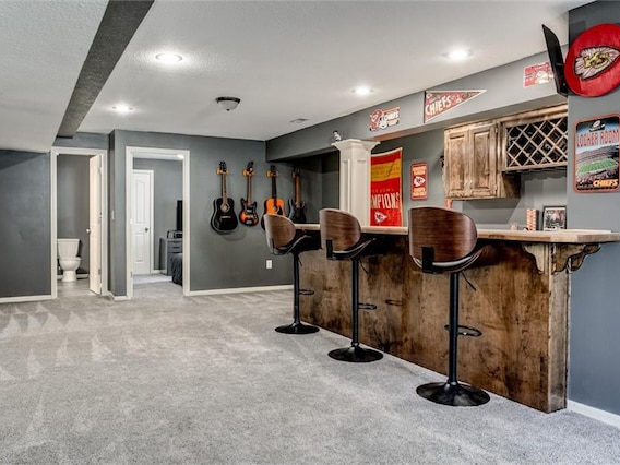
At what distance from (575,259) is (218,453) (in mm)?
2056

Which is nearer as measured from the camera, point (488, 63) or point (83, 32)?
point (83, 32)

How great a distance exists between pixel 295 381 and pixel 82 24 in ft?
7.68

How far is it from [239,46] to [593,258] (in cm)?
251

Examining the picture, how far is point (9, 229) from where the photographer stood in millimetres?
6311

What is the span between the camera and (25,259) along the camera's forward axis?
21.0 feet

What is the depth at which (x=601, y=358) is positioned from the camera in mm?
2664

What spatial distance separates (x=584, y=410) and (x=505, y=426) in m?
0.50

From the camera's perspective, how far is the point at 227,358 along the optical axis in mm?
3730

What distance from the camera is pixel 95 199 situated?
7.13 metres

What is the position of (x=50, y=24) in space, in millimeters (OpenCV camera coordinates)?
(-1225, -982, 2337)

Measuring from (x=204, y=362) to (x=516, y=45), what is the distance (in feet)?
10.1

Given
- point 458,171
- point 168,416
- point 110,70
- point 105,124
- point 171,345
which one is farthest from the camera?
point 105,124

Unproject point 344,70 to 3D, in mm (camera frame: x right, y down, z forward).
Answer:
(269, -1276, 3962)

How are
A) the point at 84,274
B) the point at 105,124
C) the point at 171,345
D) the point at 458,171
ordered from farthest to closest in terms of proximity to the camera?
the point at 84,274 > the point at 105,124 > the point at 458,171 > the point at 171,345

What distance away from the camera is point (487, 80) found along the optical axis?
392 cm

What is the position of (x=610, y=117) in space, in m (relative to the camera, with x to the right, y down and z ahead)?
(1.56, -0.60, 2.65)

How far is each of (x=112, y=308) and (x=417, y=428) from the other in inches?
173

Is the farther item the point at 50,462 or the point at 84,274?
the point at 84,274

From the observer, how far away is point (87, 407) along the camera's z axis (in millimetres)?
2737

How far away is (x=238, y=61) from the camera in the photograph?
12.1 feet

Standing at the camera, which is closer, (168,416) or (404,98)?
(168,416)

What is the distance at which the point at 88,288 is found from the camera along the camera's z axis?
7.50m
